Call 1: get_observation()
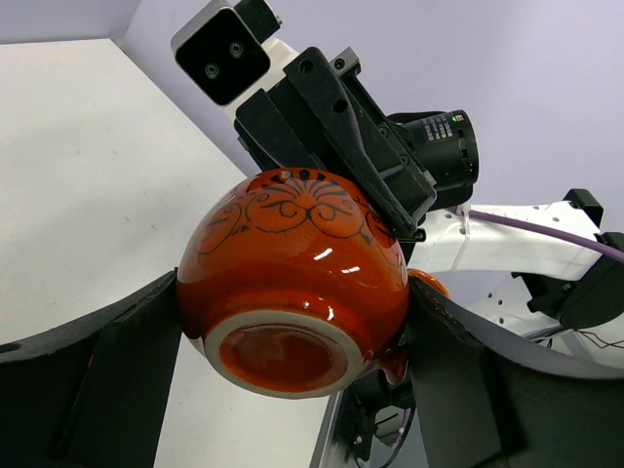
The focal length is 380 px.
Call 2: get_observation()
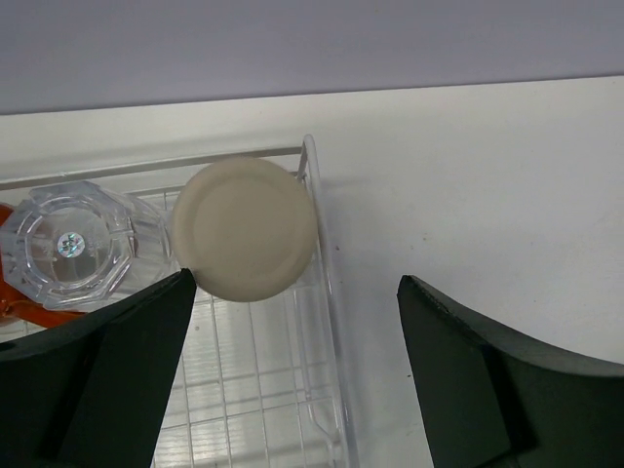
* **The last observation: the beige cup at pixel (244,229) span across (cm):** 6
